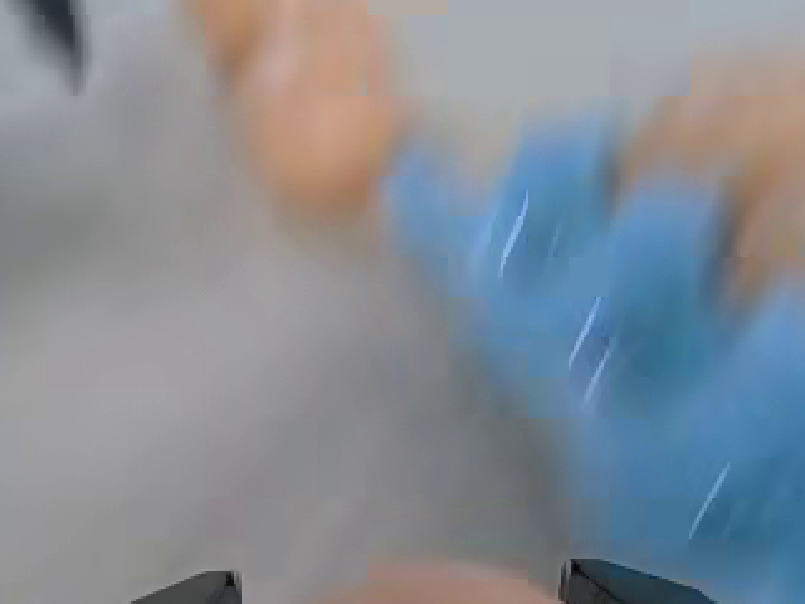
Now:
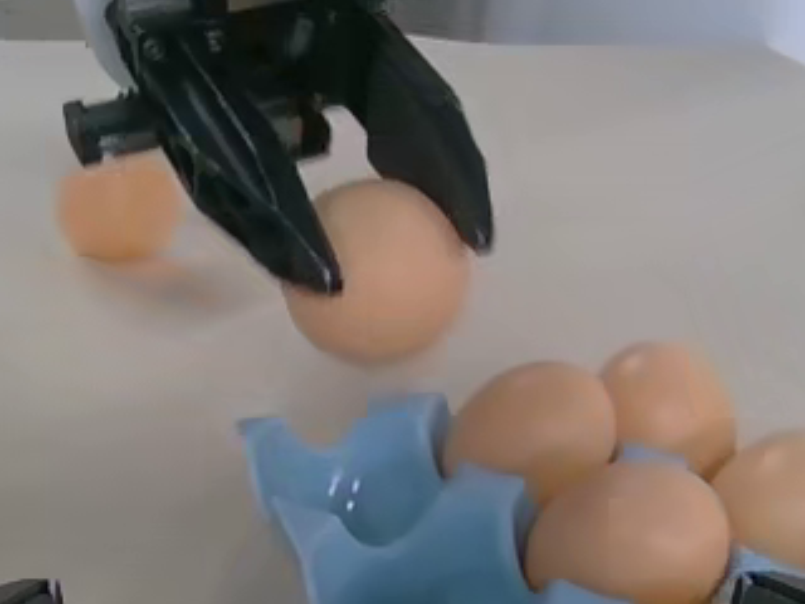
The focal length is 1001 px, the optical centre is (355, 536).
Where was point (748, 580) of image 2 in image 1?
on the gripper
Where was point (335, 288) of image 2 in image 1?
moved
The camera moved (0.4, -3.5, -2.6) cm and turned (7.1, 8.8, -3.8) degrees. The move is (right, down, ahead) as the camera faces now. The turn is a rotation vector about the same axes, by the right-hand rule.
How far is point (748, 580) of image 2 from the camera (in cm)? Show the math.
Match in image 1: it moves with the camera, so can't triangulate
Depth by eye ~ 10.3 cm
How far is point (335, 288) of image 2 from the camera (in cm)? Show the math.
Match in image 1: it moved, so can't triangulate
Depth by eye ~ 22.2 cm
